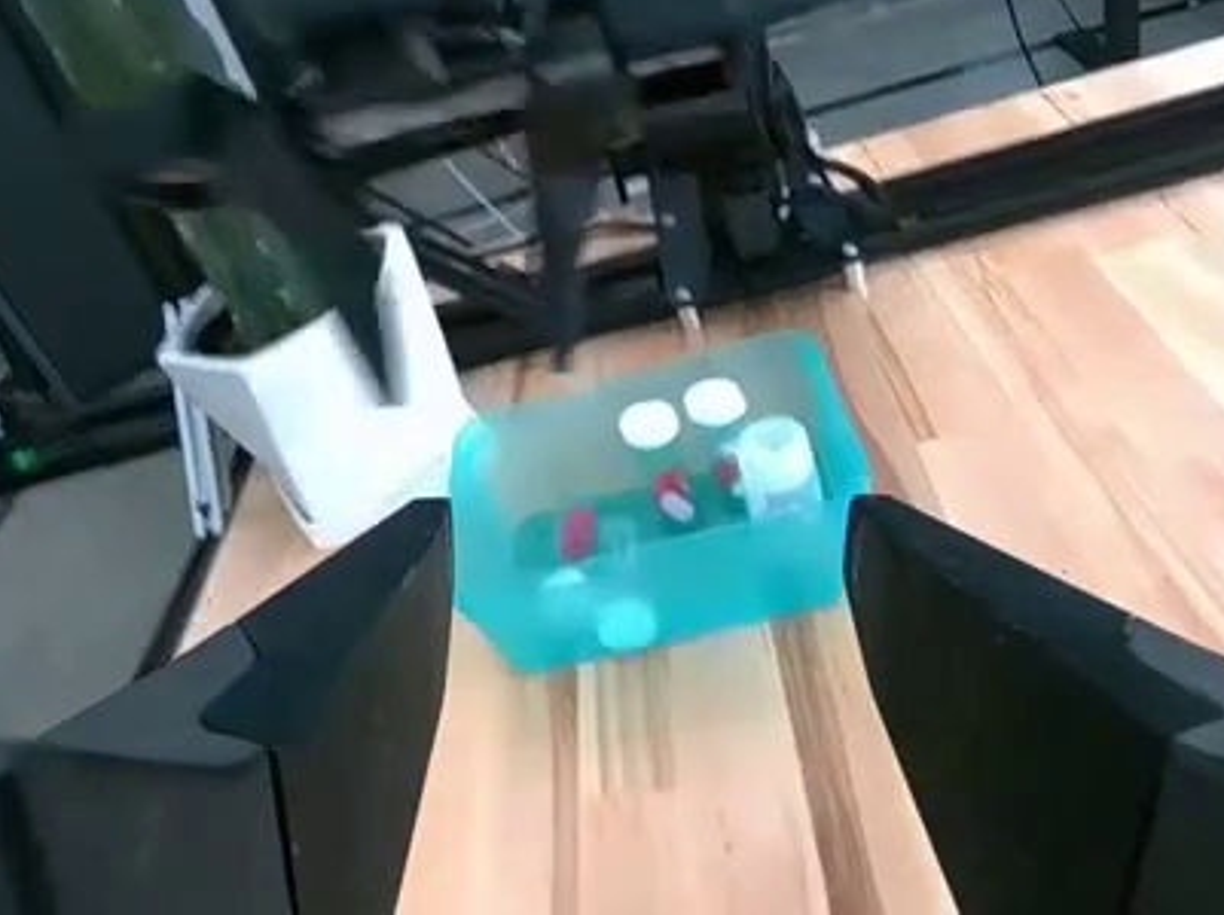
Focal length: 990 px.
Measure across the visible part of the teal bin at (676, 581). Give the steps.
True span ≈ 12.8 cm
Opposite edges: (624, 379), (689, 637)
Span in the image = sqrt((689 - 624)^2 + (637 - 379)^2) = 266 px
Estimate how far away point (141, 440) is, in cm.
71.4
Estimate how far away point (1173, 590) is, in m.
0.378
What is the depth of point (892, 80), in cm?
278.9
